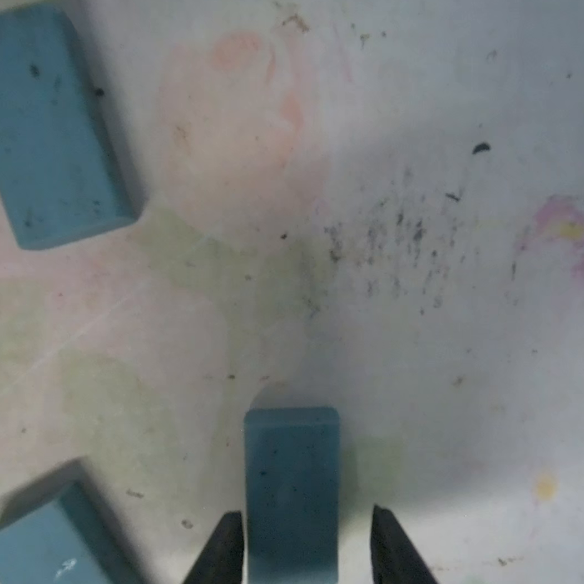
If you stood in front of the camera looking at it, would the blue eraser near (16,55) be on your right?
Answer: yes
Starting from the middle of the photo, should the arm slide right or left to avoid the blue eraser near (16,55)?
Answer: right
